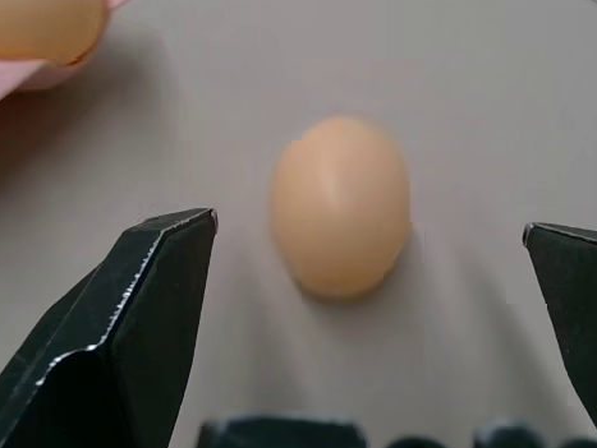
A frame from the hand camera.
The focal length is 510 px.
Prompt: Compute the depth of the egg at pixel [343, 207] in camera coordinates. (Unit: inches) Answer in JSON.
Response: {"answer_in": 5.0}

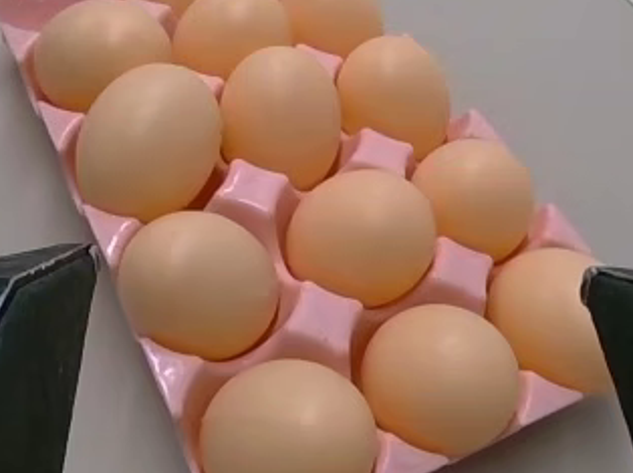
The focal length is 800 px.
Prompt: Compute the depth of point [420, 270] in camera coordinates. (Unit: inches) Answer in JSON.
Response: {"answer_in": 8.9}

